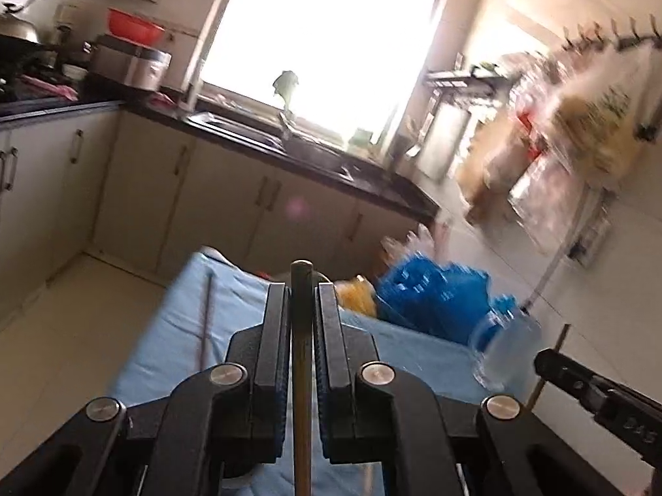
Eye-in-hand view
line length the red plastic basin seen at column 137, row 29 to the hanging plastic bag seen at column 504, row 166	67.7 inches.
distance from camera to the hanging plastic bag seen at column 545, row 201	34.3 inches.
